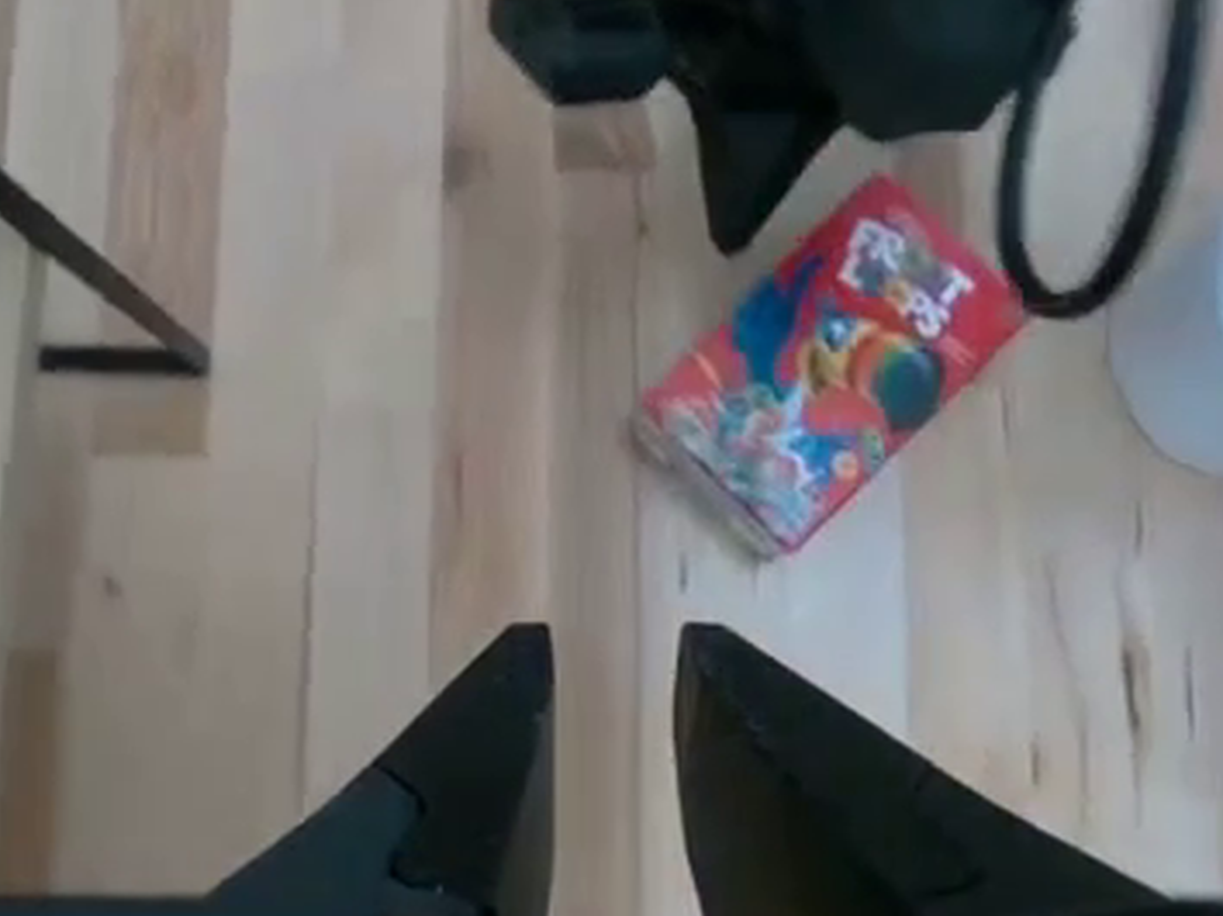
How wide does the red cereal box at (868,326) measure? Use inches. 2.9 inches
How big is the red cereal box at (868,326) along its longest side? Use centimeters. 12.7 centimeters
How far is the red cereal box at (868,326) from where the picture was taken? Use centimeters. 39.1 centimeters
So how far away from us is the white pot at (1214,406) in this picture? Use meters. 0.374 meters
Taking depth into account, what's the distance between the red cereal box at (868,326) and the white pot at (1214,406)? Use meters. 0.116 meters
